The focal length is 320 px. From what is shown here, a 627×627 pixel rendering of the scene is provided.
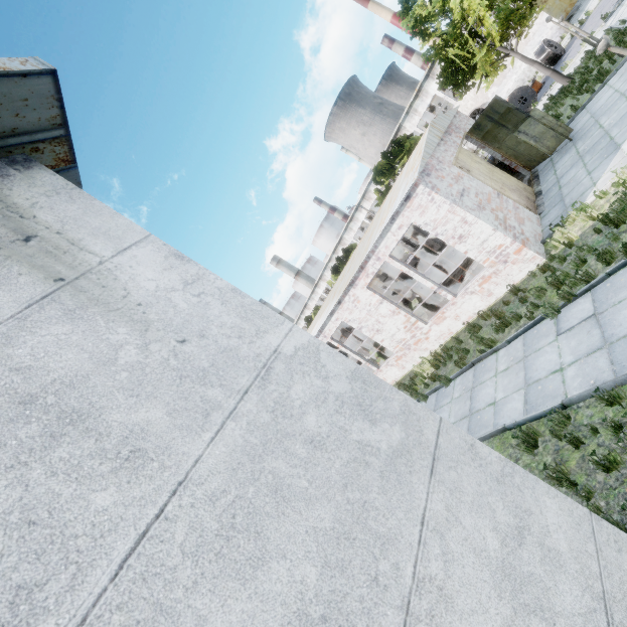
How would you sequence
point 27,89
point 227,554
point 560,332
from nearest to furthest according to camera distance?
point 227,554
point 27,89
point 560,332

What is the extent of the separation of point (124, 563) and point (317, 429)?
3.81ft

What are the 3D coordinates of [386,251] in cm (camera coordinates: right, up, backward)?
(293, 249, -1279)

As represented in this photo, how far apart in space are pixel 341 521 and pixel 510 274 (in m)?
11.9

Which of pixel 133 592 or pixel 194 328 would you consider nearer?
pixel 133 592

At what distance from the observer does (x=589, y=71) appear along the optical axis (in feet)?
55.7

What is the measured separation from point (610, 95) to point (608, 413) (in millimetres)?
15010

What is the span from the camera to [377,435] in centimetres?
226

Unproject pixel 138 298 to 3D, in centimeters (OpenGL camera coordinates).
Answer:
(-122, 11, -225)

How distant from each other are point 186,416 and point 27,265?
148 centimetres

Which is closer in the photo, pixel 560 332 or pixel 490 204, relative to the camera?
pixel 560 332

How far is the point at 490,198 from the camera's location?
12.1 meters

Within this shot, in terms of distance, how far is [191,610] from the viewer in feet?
4.73

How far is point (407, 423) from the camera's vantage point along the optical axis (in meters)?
2.40

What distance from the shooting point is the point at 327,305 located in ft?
64.3

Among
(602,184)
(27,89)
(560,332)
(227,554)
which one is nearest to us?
(227,554)

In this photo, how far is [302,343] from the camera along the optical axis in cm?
250

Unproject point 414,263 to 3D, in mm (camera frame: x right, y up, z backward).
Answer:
(8965, 4489, -28621)

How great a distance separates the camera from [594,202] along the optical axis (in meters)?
9.84

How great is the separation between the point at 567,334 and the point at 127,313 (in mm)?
9107

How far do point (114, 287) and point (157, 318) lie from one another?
38cm

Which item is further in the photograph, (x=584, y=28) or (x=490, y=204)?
(x=584, y=28)

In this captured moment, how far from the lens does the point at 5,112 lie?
2414mm
